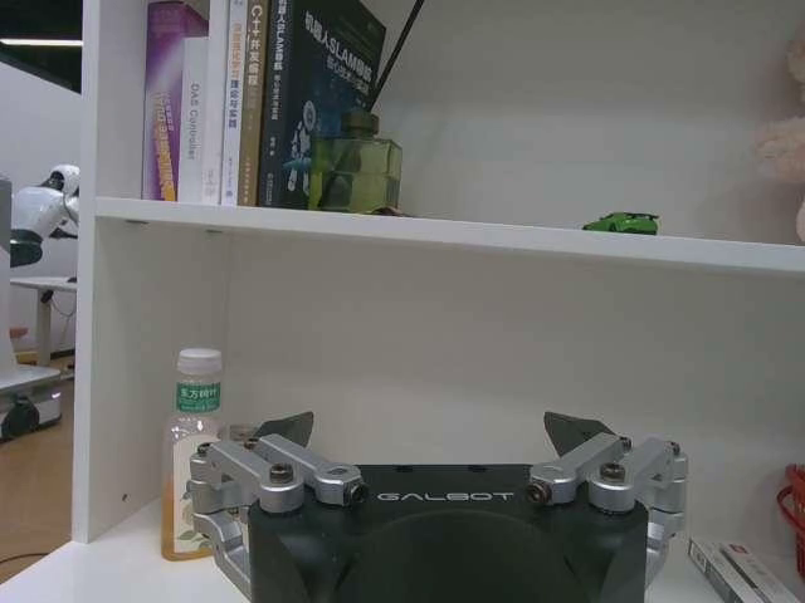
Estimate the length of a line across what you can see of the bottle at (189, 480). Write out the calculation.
Actual size ≈ 20.3 cm
Edge pixels: (184, 559), (198, 348)
Apparent size = √((198 - 184)² + (559 - 348)²) = 211 px
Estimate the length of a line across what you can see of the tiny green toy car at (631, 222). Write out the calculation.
Actual size ≈ 4.8 cm
Edge pixels: (598, 220), (657, 224)
Apparent size = √((657 - 598)² + (224 - 220)²) = 59 px
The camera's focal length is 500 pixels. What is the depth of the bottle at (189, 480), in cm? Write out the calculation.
Distance from the camera = focal length × actual size / apparent size = 500 × 20.3 / 211 = 48.1 cm
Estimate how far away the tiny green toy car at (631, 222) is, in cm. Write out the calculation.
Distance from the camera = focal length × actual size / apparent size = 500 × 4.8 / 59 = 40.7 cm
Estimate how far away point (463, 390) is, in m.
0.64
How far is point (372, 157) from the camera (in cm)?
51.0
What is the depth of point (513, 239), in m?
0.39
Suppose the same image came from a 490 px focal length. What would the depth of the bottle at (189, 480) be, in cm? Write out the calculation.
Distance from the camera = focal length × actual size / apparent size = 490 × 20.3 / 211 = 47.1 cm
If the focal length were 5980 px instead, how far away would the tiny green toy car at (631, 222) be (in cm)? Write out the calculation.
Distance from the camera = focal length × actual size / apparent size = 5980 × 4.8 / 59 = 486.5 cm
